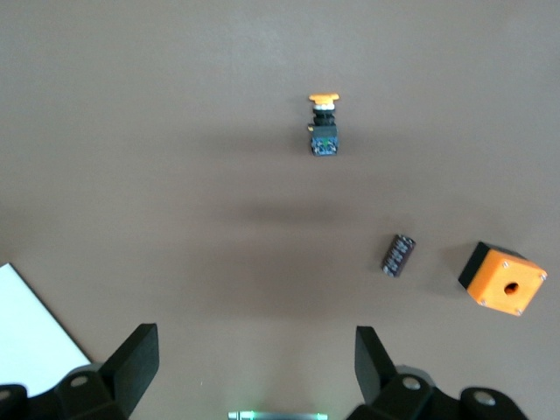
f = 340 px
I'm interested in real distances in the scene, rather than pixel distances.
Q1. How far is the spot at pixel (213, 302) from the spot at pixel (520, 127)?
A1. 53.9 cm.

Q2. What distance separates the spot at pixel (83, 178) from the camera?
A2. 50.6 cm.

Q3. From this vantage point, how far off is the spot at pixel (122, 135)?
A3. 48.3 cm.

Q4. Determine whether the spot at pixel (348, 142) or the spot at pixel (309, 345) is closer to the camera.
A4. The spot at pixel (348, 142).

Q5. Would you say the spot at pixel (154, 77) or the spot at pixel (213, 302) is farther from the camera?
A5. The spot at pixel (213, 302).

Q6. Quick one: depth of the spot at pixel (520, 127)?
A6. 47.2 cm.

